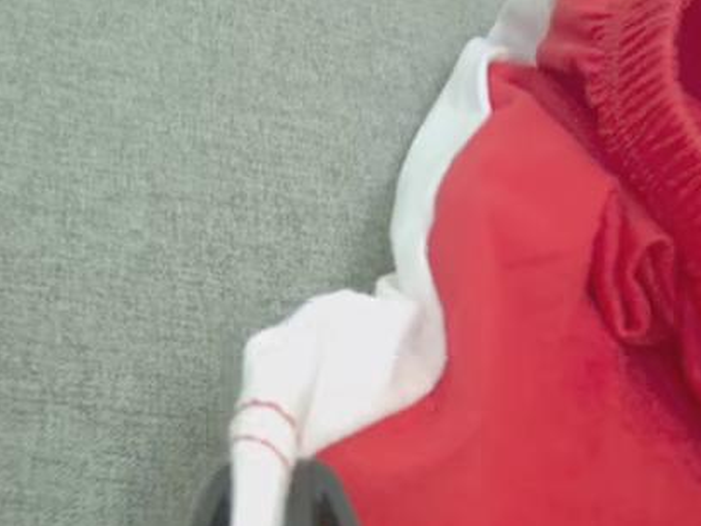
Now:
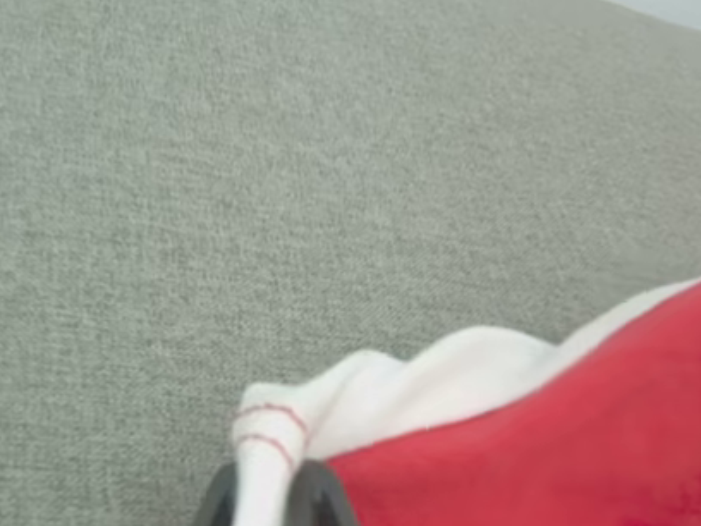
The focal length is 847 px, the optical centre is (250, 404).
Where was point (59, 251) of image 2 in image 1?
[181, 212]
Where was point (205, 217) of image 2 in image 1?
[315, 184]
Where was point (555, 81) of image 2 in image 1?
hidden
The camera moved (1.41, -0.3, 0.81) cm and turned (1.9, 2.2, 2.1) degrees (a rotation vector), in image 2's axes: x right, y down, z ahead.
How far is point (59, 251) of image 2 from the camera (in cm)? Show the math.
Match in image 1: (181, 212)
Lens distortion: small
Corrected for the turn = (181, 212) rotated by (-1.9, -2.2, -2.1) degrees = (142, 244)
Disparity in x = 142 - 59 = 83 px
Pixels from centre = 142 - 250 = -108 px
Depth = (focal length * move right - pixels from centre * move ahead) / disparity = (847 * 1.41 - (-108) * 0.81) / 83 = (1194.27 - (-87.48)) / 83 = 1281.75 / 83 = 15.4 cm
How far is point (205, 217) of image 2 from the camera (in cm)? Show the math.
Match in image 1: (315, 184)
Lens distortion: small
Corrected for the turn = (315, 184) rotated by (-1.9, -2.2, -2.1) degrees = (274, 213)
Disparity in x = 274 - 205 = 69 px
Pixels from centre = 274 - 250 = 24 px
Depth = (focal length * move right - pixels from centre * move ahead) / disparity = (847 * 1.41 - 24 * 0.81) / 69 = (1194.27 - 19.44) / 69 = 1174.83 / 69 = 17.0 cm
